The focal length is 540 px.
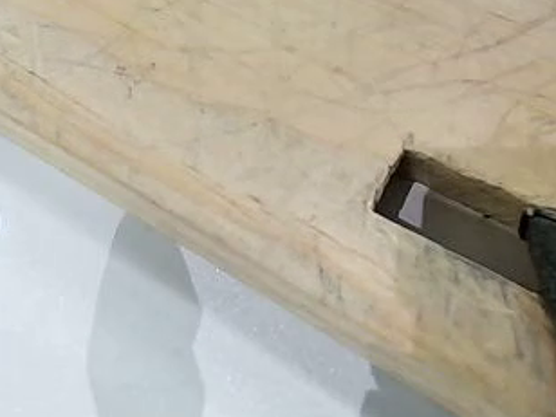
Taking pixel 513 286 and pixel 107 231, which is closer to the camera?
pixel 513 286

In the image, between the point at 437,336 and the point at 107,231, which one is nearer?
the point at 437,336

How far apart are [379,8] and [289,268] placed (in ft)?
0.182

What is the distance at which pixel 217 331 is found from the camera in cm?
11.9

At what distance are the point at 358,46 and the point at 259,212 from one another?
3.9cm

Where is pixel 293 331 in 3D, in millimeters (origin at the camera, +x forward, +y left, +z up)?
(119, -3, -27)

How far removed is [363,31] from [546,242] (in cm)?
5.1

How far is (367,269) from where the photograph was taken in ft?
0.300

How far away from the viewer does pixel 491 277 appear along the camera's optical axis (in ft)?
0.296

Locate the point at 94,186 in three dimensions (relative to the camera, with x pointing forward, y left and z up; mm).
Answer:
(114, 38, 5)

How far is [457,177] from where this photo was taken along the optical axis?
9.8 cm

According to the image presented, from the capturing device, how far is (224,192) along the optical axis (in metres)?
0.098

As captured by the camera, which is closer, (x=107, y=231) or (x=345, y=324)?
(x=345, y=324)

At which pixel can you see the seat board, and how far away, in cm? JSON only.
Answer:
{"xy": [416, 4], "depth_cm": 10.8}

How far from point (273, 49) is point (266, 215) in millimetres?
34

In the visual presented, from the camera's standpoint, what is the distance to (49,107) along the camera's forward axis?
0.347 ft

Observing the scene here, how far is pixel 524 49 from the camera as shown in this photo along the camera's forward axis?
4.06 inches

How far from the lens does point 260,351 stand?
0.384 feet
